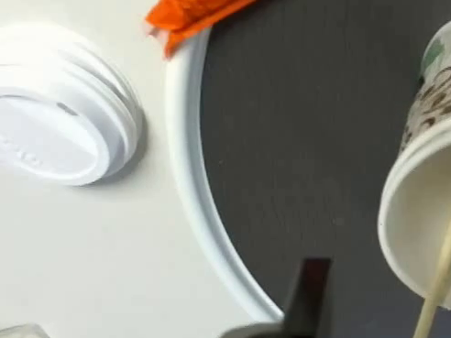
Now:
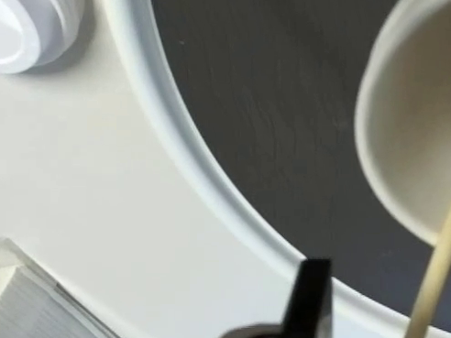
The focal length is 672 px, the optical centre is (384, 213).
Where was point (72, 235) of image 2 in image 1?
[97, 320]
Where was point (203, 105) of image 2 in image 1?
[231, 208]
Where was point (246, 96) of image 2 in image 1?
[265, 201]
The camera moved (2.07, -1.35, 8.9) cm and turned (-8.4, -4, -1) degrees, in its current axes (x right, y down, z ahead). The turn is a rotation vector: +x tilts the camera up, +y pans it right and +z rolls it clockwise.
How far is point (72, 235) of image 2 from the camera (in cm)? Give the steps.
Same point in image 1: (97, 320)
Lens distortion: small
With the camera's turn undone = (97, 320) rotated by (8.4, 4, 1) degrees = (153, 215)
Disparity in x = 153 - 72 = 81 px
Pixels from centre = 153 - 384 = -231 px
Depth = (focal length · move right - pixels from centre · move ahead) / disparity = (672 · 2.07 - (-231) · 8.9) / 81 = (1391.04 - (-2055.9)) / 81 = 3446.94 / 81 = 42.6 cm
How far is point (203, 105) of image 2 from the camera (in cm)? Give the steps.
Same point in image 1: (231, 208)
Lens distortion: small
With the camera's turn undone = (231, 208) rotated by (8.4, 4, 1) degrees = (279, 107)
Disparity in x = 279 - 203 = 76 px
Pixels from centre = 279 - 384 = -105 px
Depth = (focal length · move right - pixels from centre · move ahead) / disparity = (672 · 2.07 - (-105) · 8.9) / 76 = (1391.04 - (-934.5)) / 76 = 2325.54 / 76 = 30.6 cm
